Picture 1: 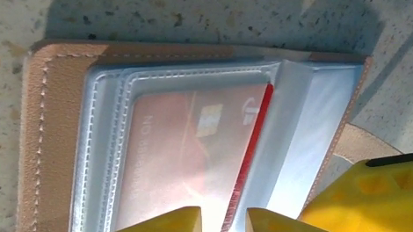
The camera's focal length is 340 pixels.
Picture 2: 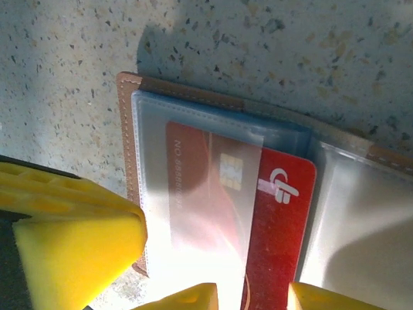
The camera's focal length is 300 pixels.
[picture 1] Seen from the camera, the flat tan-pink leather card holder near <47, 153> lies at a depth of 8 cm.
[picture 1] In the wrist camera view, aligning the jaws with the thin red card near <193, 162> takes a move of 1 cm left and 1 cm up.
